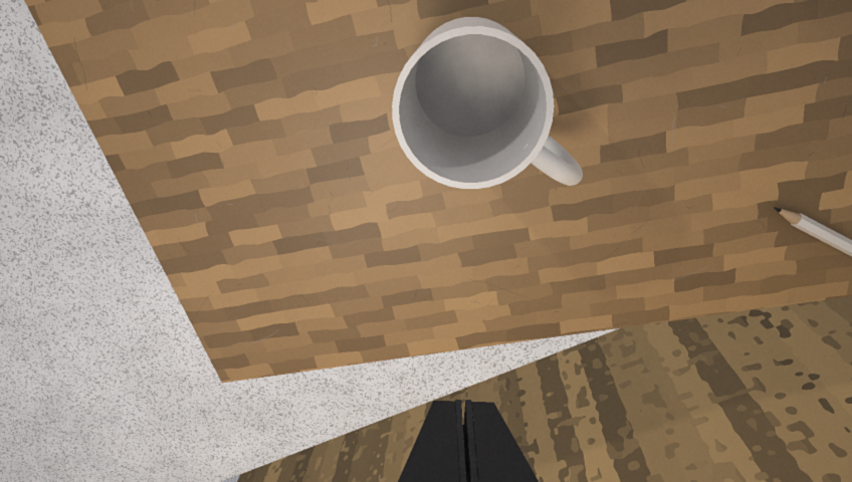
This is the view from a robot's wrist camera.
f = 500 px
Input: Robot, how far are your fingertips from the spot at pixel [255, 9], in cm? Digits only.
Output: 26.2
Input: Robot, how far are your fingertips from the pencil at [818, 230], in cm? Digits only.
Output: 30.7
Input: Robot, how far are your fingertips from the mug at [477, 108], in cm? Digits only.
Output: 21.4
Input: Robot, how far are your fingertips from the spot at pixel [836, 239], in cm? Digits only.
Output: 31.7
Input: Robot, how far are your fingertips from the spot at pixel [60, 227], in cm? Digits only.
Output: 36.2
